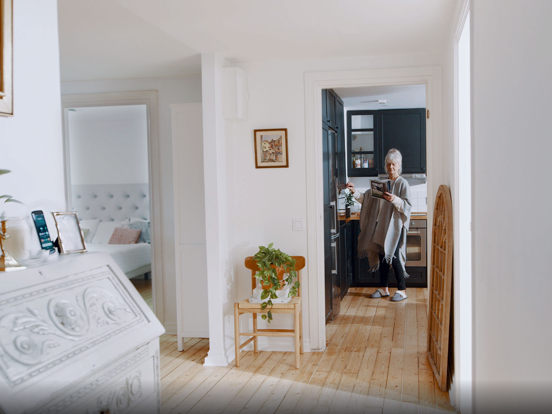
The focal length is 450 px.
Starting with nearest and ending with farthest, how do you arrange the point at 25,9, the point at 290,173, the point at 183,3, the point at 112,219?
the point at 25,9 < the point at 183,3 < the point at 290,173 < the point at 112,219

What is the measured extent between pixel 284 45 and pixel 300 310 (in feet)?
6.41

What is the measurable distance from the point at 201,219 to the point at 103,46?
1482 mm

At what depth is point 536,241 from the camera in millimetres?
846

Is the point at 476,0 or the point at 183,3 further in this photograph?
the point at 183,3

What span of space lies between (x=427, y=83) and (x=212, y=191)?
1836 mm

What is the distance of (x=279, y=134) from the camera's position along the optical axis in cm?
358

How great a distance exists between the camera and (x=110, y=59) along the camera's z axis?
3.52 meters

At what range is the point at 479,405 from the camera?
1.50 meters

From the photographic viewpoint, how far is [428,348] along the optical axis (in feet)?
11.0

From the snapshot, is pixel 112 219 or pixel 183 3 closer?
pixel 183 3

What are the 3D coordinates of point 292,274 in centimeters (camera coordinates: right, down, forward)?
(13, 52, 342)

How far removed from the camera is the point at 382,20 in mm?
2664

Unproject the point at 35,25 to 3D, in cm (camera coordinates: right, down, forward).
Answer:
(-90, -68, 172)

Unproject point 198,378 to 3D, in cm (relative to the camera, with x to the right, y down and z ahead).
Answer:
(-53, 119, 314)

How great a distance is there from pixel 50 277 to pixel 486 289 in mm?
1364

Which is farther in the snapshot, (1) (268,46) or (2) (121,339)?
(1) (268,46)

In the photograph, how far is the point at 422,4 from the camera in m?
2.42

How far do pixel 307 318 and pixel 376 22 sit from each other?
227 centimetres

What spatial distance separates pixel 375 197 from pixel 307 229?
1398mm

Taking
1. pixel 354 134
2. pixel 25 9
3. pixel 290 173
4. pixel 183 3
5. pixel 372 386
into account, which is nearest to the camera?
pixel 25 9

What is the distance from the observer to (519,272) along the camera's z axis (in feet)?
3.27

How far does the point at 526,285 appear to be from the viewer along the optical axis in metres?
0.92
